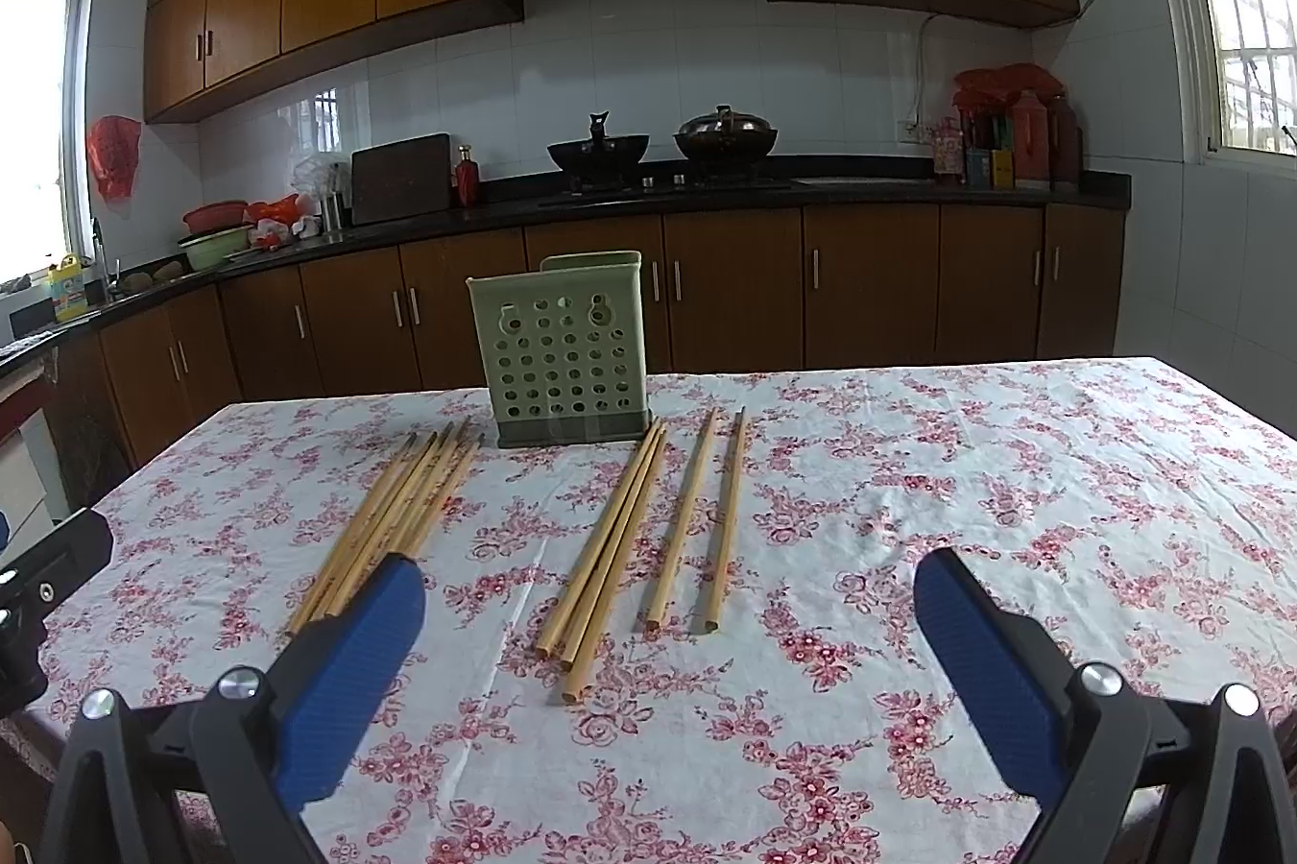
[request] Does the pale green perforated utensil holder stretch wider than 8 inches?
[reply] No.
